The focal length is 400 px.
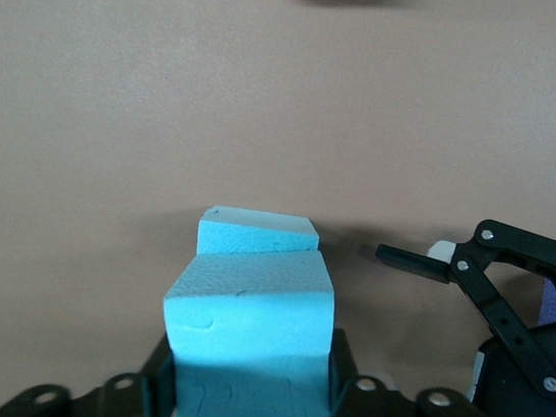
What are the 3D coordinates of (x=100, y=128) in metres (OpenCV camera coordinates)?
(-0.107, -0.048, 0.236)

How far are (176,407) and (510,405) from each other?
0.461ft

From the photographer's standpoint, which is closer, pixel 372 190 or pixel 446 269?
pixel 446 269

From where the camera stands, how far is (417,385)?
0.28 metres

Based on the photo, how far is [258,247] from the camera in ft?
0.62

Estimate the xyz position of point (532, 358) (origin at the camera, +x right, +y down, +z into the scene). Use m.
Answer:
(0.110, 0.065, 0.170)

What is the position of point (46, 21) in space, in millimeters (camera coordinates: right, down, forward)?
(-135, -108, 225)

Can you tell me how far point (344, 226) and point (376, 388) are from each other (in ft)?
0.49

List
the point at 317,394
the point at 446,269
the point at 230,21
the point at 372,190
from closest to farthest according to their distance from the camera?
the point at 317,394, the point at 446,269, the point at 230,21, the point at 372,190

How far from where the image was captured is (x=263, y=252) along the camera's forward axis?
0.614 feet

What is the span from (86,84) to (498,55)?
25.5 centimetres

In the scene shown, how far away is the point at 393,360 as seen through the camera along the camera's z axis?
0.894 ft

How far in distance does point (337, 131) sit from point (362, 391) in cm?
16.7

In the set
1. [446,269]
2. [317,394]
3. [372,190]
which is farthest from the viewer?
[372,190]

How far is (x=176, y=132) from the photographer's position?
24.0cm

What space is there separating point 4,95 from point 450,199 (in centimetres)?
28.3

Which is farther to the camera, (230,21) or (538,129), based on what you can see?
(538,129)

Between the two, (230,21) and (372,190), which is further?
(372,190)

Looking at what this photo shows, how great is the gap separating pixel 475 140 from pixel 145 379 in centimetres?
23.4

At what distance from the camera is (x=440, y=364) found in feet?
0.90

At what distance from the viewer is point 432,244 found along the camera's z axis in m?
0.26

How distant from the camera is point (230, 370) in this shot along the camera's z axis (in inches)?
5.18

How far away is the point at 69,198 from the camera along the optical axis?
0.24 m
